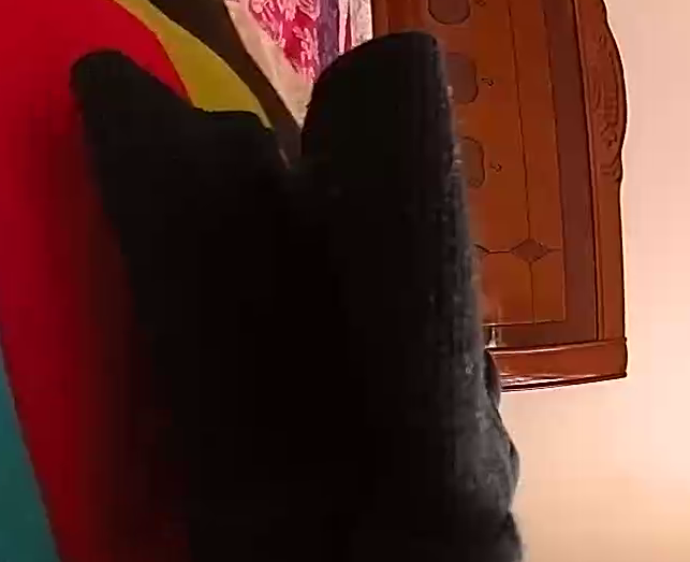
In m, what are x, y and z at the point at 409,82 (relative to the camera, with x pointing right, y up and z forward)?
(0.008, 0.028, 0.089)

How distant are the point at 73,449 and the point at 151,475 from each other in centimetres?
1.8

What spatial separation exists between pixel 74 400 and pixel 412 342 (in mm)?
56

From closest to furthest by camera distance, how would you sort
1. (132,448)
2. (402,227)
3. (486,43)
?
(402,227)
(132,448)
(486,43)

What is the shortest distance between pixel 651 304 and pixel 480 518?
1.805 meters

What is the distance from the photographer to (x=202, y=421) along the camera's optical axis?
96 mm

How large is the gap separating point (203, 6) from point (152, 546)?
19.9 cm

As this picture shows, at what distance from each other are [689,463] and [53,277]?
198.0cm

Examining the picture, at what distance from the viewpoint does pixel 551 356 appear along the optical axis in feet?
5.387

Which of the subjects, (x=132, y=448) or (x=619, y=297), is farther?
(x=619, y=297)

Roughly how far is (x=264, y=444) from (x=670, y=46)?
1933 millimetres

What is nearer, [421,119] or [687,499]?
[421,119]

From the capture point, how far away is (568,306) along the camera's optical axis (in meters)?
1.639

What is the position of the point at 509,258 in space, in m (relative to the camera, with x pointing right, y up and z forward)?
(0.410, 0.063, 1.634)

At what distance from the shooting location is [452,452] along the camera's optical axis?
83mm

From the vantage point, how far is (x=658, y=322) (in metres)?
1.690

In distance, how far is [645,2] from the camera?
1.643 metres

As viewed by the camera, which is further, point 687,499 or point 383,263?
point 687,499

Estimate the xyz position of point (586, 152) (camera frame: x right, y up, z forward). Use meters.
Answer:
(0.616, 0.352, 1.626)

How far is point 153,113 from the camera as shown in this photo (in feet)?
0.338

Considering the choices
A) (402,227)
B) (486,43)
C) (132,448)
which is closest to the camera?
(402,227)

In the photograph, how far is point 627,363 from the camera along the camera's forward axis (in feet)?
5.589

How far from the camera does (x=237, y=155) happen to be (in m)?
0.105
